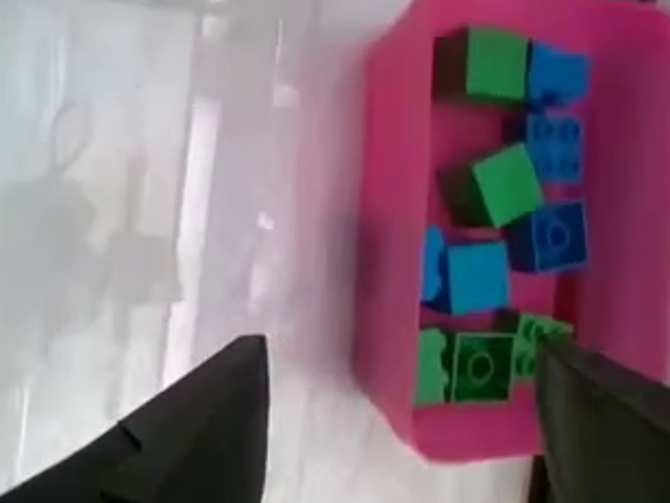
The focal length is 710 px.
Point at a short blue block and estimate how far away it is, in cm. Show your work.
Pixel: (473, 262)
Edge pixels: (474, 244), (474, 312)
Size in pixels = 312 - 244 = 68 px
Physical size ≈ 3.0 cm
Depth = focal length × physical size / size in pixels = 710 × 3.0 / 68 = 31.3 cm
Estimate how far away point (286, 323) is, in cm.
31.1
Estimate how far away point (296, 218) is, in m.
0.310
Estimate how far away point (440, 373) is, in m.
0.312
